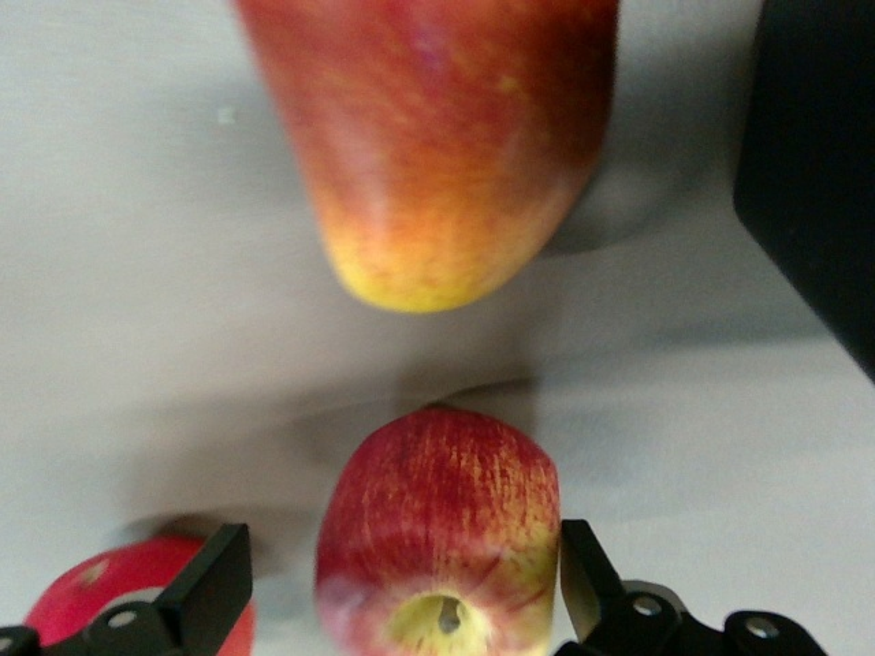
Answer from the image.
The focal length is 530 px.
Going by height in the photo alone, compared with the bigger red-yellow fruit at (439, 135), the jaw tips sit lower.
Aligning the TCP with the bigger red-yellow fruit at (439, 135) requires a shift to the right.
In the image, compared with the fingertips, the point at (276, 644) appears lower.
